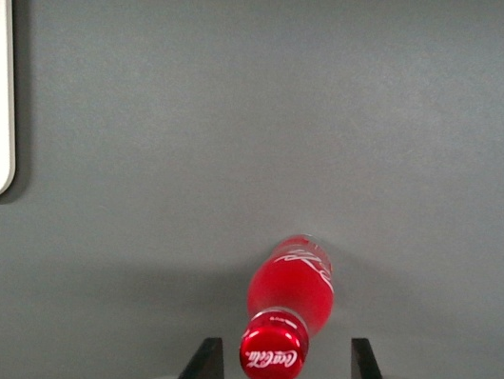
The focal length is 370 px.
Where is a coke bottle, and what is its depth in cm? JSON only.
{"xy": [291, 292], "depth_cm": 18.3}
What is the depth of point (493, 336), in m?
0.324
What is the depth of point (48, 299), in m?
0.339
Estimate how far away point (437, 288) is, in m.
0.322
